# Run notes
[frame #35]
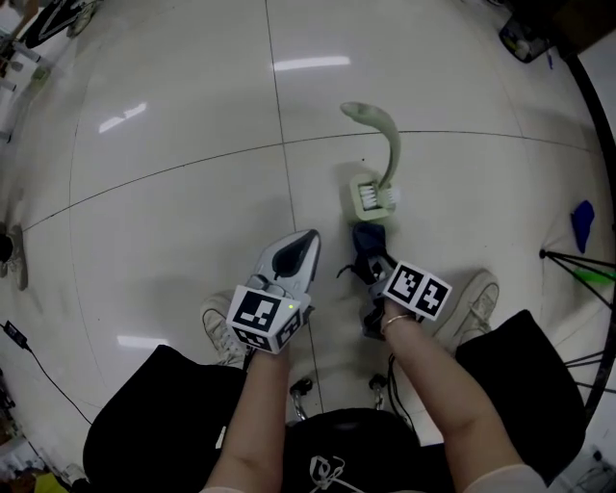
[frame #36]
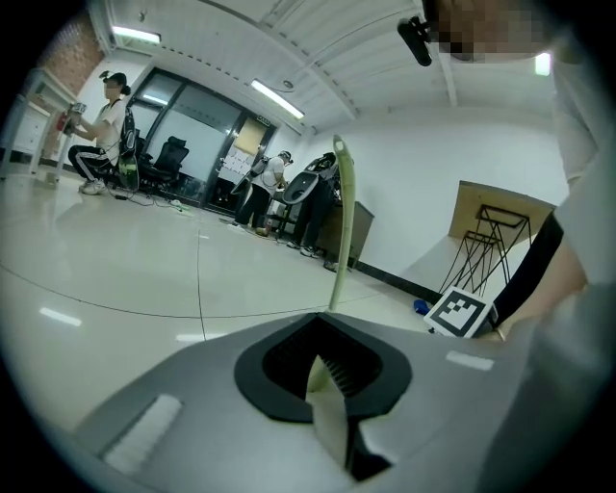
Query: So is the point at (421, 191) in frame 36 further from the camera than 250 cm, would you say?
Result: no
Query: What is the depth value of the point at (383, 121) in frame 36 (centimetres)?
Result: 189
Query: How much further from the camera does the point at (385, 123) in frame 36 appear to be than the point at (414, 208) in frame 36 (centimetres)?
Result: 40
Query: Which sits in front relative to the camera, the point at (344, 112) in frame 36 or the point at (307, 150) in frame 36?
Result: point at (344, 112) in frame 36
